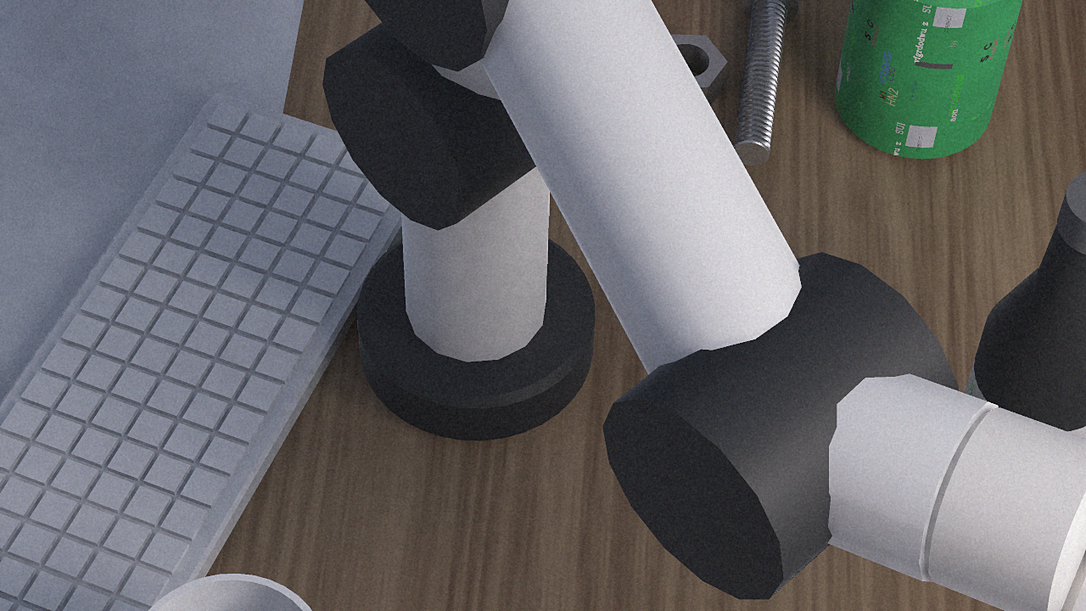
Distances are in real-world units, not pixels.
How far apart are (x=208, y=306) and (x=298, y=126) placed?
0.411 ft

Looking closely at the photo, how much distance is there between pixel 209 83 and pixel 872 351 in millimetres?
534

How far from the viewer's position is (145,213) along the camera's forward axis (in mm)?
1109

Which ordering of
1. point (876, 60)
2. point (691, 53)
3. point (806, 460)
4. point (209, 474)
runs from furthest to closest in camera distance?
point (691, 53)
point (876, 60)
point (209, 474)
point (806, 460)

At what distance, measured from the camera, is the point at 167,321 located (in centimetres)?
106.8

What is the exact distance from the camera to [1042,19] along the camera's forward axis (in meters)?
1.229

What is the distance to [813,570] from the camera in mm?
1009

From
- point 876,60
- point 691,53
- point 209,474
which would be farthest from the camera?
point 691,53

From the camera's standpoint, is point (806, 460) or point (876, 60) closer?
point (806, 460)

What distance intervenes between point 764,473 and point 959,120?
0.451 meters

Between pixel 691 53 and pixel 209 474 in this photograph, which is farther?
pixel 691 53

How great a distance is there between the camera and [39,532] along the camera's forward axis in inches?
39.12

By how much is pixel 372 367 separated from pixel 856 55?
0.994 ft

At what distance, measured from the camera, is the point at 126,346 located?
105.8 cm

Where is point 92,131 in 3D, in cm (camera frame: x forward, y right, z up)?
(116.5, -24.0, 9.3)

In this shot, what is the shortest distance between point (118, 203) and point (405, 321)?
0.187 meters

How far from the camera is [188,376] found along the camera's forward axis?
3.438 feet

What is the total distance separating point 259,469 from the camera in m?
1.023

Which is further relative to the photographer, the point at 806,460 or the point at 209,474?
the point at 209,474

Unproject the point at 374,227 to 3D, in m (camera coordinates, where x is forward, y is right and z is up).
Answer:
(1.106, -0.085, 0.039)

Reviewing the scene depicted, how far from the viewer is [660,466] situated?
0.775m

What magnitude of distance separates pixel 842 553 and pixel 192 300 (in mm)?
338

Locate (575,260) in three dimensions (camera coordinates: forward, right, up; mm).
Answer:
(1118, 17, 23)
